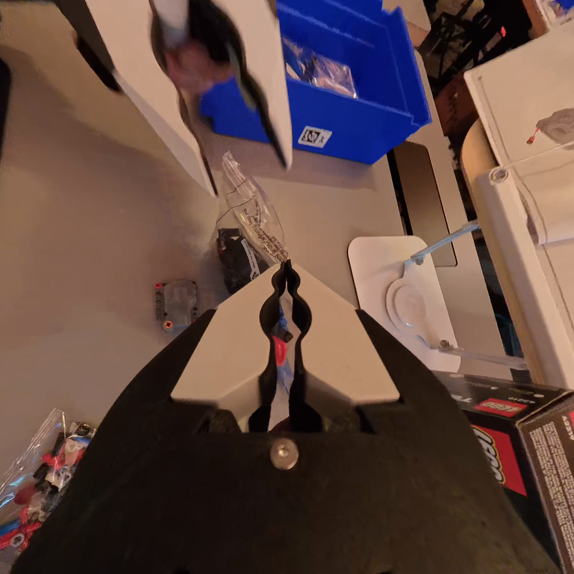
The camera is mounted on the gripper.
Input: Does the spot at (411, 402) lie farther from the camera than the spot at (496, 15)?
Output: Nope
Input: Of the spot at (87, 306) and the spot at (348, 130), is the latter farther from the camera?
Output: Yep
Input: Depth to the spot at (540, 85), please. Measure in cm.
Output: About 21.0 centimeters
Input: I'm checking: the spot at (428, 447) further than 10 centimeters from the camera?
Output: Nope
